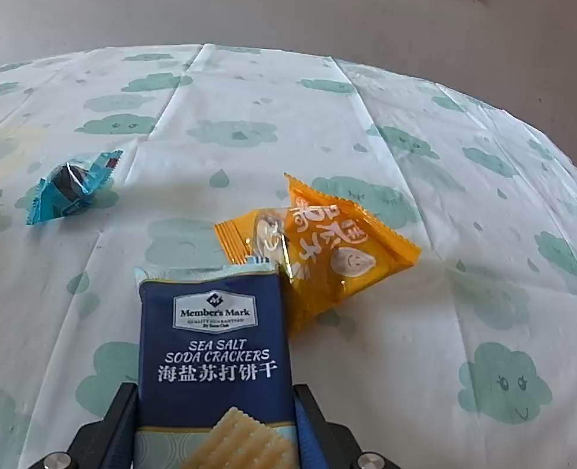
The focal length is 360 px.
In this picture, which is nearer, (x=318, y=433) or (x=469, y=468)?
(x=318, y=433)

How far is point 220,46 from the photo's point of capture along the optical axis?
0.457 m

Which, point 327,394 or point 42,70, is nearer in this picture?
point 327,394

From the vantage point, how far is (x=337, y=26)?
0.990m

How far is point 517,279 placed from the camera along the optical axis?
19.8 centimetres

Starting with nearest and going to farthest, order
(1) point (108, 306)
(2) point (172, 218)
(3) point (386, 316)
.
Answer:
(1) point (108, 306)
(3) point (386, 316)
(2) point (172, 218)

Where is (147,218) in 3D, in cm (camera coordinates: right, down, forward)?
(-7.2, -1.0, 17.8)

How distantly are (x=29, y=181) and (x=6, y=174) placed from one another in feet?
0.092

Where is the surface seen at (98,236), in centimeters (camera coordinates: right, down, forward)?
(-9.4, -0.1, 16.4)

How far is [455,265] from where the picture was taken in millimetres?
194

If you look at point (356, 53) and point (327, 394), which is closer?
point (327, 394)

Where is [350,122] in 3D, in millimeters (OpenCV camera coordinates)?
(57, -99, 307)

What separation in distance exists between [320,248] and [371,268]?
2.2cm

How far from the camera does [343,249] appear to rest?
142 millimetres

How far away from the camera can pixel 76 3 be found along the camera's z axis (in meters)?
0.862

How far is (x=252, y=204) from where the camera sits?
0.652 ft

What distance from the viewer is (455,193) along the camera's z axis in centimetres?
25.3

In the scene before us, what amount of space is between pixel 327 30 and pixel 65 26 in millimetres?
841

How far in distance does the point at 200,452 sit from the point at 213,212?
12.6 centimetres

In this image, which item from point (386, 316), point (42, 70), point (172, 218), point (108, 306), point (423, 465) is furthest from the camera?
point (42, 70)

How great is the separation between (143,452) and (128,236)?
4.37 inches

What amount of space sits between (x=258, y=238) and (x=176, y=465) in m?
0.097

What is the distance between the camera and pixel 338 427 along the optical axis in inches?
3.50
